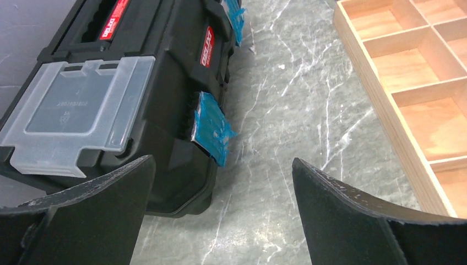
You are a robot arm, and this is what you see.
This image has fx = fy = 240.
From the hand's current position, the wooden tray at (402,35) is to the right.
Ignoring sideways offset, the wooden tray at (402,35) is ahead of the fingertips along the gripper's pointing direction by two hundred ninety-seven millimetres.
